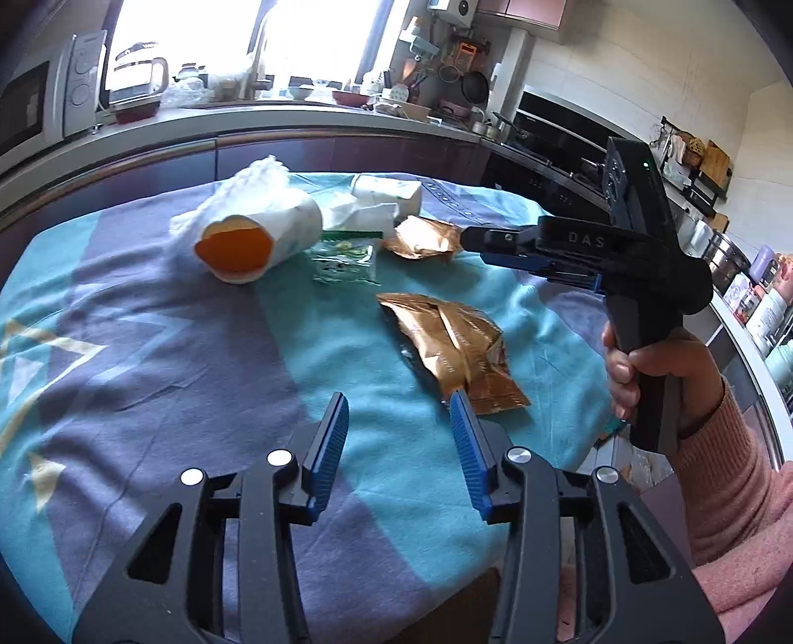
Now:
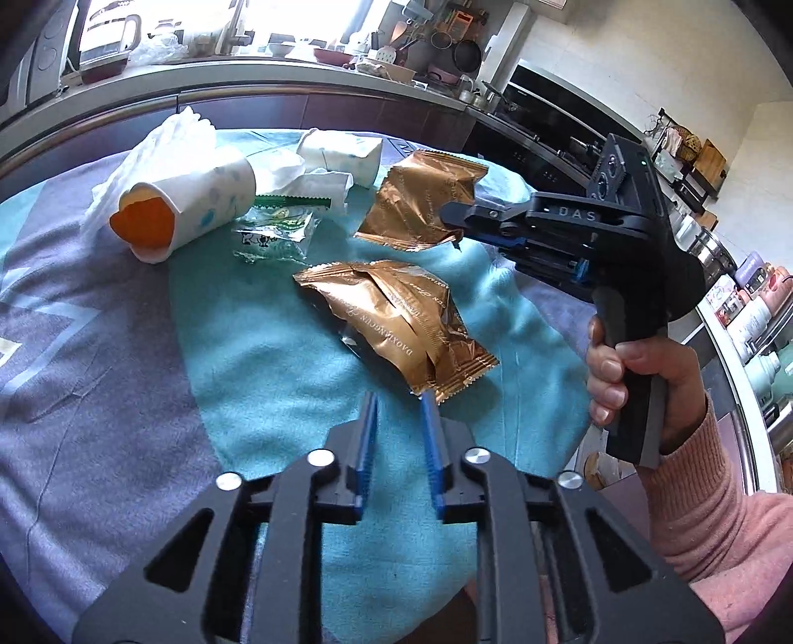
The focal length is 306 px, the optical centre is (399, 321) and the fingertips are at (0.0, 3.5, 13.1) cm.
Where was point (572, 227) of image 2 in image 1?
[581, 245]
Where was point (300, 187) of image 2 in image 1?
[355, 222]
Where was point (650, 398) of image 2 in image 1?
[664, 395]
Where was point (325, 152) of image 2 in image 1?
[375, 194]
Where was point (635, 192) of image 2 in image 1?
[637, 202]
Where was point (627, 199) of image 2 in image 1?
[632, 208]
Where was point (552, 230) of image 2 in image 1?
[563, 249]
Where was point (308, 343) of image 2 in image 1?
[384, 345]
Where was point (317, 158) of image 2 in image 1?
[369, 199]
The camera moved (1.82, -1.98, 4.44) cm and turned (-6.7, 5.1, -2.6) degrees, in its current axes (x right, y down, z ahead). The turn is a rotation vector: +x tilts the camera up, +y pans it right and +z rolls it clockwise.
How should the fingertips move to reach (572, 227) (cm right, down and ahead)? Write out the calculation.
Same point in image 1: (581, 245)
Lens distortion: too large to triangulate
Estimated depth ≈ 13.8 cm
Right of the camera ≈ 9.2 cm
Down from the camera ≈ -5.0 cm
Offset = (right, down, depth) − fingertips = (9.2, -5.0, 13.8) − (0.0, 3.5, 13.1) = (9.2, -8.5, 0.7) cm
Between the fingers? no
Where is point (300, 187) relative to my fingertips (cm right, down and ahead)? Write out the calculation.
Same point in image 1: (355, 222)
Lens distortion: too large to triangulate
Estimated depth ≈ 20.0 cm
Right of the camera ≈ -7.2 cm
Down from the camera ≈ -9.8 cm
Offset = (right, down, depth) − fingertips = (-7.2, -9.8, 20.0) − (0.0, 3.5, 13.1) = (-7.2, -13.3, 6.9) cm
Between the fingers? no
